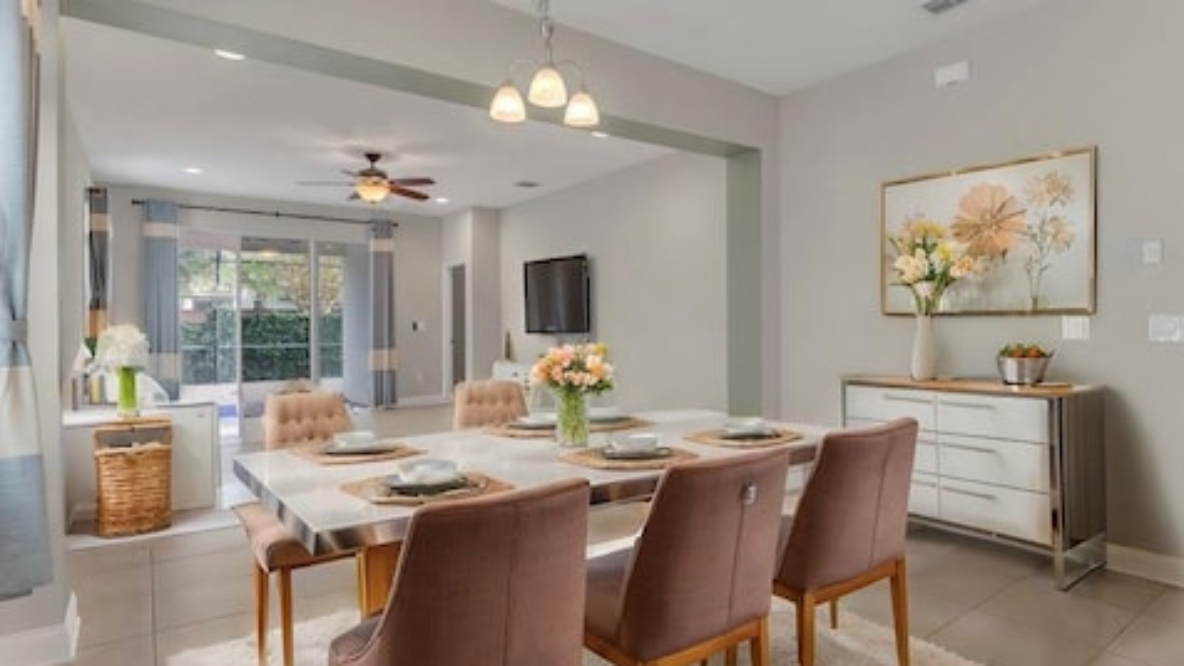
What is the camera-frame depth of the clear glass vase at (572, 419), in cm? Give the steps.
Opposite edges: (572, 390), (572, 449)
True size parallel to the image plane ~ 20.5 cm
Apparent size = 449 - 390 = 59 px
Focal length ~ 720 px
Distance = focal length * true size / apparent size = 720 * 20.5 / 59 = 250.2 cm
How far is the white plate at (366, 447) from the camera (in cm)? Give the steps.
Opposite edges: (323, 451), (399, 447)
True size parallel to the image plane ~ 24.7 cm
Apparent size = sqrt((399 - 323)**2 + (451 - 447)**2) = 76 px
Distance = focal length * true size / apparent size = 720 * 24.7 / 76 = 234.0 cm
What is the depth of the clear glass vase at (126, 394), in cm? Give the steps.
Opposite edges: (127, 366), (128, 417)
True size parallel to the image plane ~ 30.7 cm
Apparent size = sqrt((128 - 127)**2 + (417 - 366)**2) = 51 px
Distance = focal length * true size / apparent size = 720 * 30.7 / 51 = 433.4 cm
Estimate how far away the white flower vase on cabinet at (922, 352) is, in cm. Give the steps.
Opposite edges: (924, 315), (924, 380)
True size parallel to the image plane ~ 35.7 cm
Apparent size = 380 - 315 = 65 px
Distance = focal length * true size / apparent size = 720 * 35.7 / 65 = 395.4 cm
